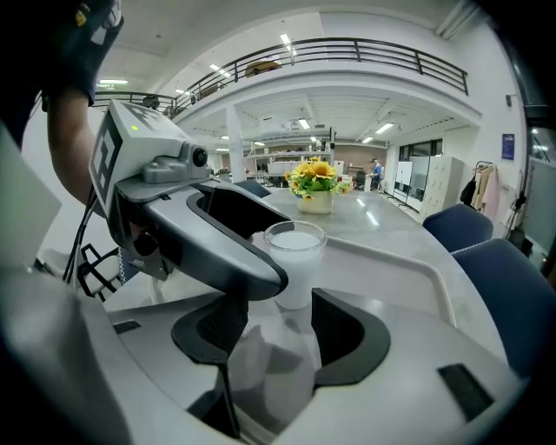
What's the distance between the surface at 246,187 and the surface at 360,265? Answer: approximately 74.1 centimeters
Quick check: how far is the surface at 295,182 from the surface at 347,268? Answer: approximately 31.7 centimeters
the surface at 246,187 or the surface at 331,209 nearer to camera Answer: the surface at 331,209
